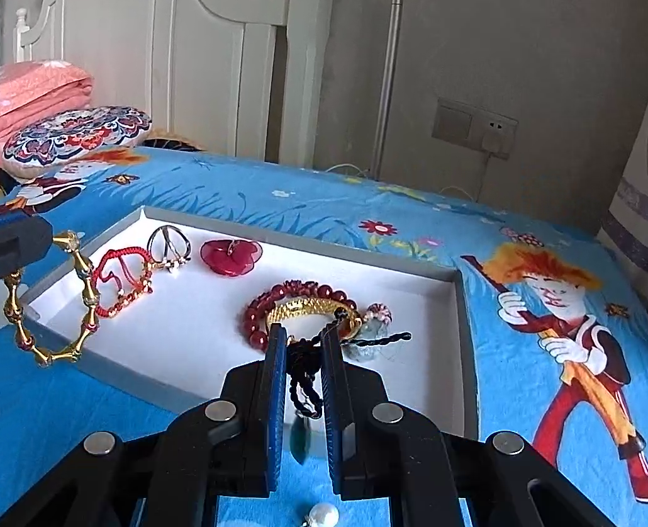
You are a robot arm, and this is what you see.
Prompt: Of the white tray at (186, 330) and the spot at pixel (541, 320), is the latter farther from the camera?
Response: Yes

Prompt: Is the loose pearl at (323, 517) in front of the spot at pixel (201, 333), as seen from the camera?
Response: Yes

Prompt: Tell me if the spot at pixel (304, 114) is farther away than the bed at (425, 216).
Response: Yes

